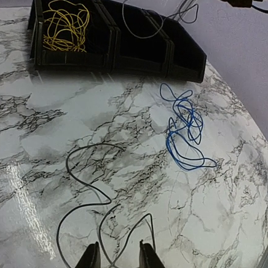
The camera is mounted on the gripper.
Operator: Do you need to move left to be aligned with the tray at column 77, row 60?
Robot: Yes
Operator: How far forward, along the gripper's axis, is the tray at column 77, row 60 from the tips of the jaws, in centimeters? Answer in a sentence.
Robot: Projected onto the approach axis, the distance from the fingertips to the tray at column 77, row 60 comes to 24.5cm.
